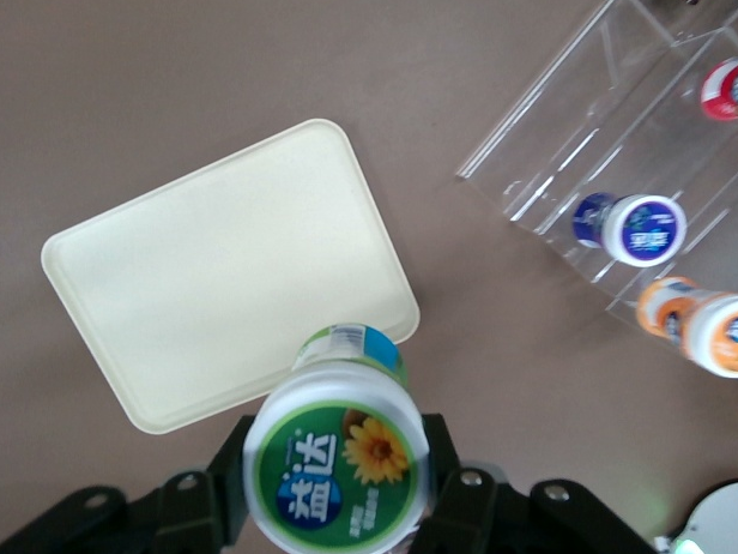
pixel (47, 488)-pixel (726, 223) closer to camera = pixel (726, 223)
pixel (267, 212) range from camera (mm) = 517
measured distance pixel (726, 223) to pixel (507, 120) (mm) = 275
